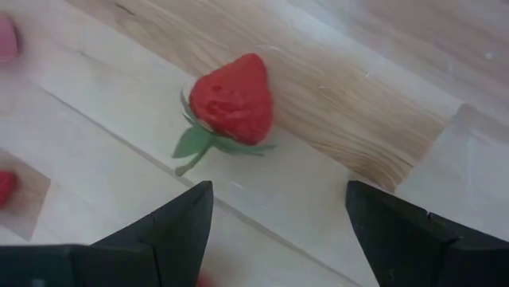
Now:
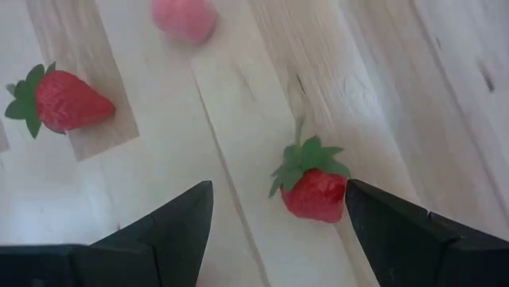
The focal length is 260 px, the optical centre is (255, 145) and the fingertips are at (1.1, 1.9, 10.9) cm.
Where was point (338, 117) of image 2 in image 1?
[198, 17]
